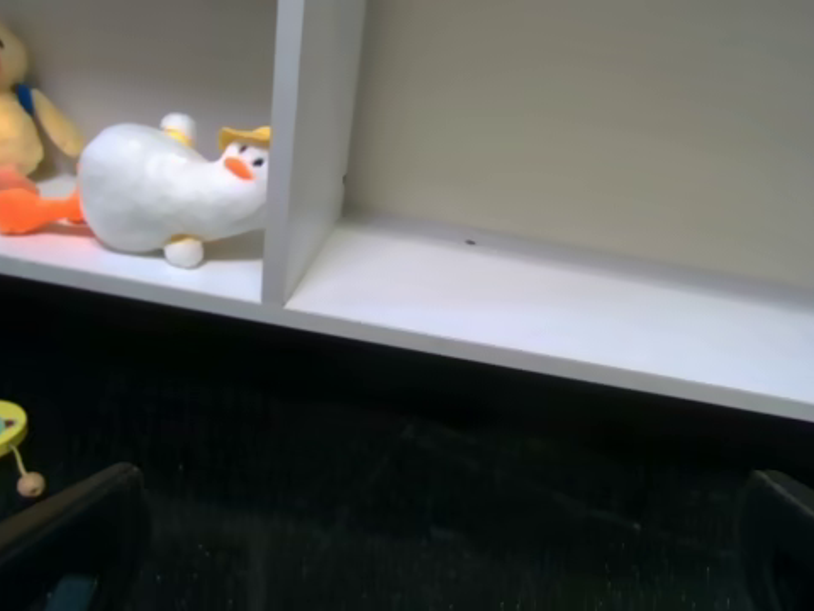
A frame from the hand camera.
Which way should I push the white divider at (319,24) to get it closer to the white duck plush at (165,201): right or left, from the camera's view? -> Left
After turning the picture upside down, would the white duck plush at (165,201) end up nearer the bottom edge than the white divider at (319,24)? -> No
On a mirror-reversed display of this view, which side of the white divider at (319,24) would the white duck plush at (165,201) show up on, left or right? -> Right
